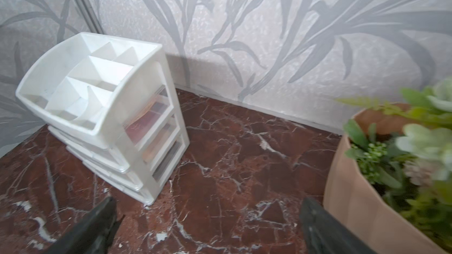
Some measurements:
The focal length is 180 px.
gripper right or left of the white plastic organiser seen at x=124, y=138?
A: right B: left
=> A
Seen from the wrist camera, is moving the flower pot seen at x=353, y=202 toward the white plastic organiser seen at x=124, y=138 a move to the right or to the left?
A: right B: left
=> B
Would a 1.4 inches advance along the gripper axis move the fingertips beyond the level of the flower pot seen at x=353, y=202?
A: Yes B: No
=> B
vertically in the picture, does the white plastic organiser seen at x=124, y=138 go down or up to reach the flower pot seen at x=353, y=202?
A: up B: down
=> B
